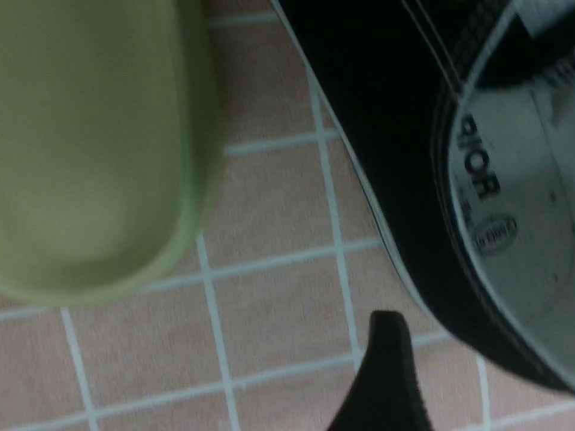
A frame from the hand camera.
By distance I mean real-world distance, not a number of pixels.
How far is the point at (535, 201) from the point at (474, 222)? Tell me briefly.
They're about 24mm apart.
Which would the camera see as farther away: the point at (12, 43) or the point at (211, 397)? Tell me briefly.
The point at (211, 397) is further.
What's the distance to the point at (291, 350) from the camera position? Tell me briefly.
The depth is 202mm.
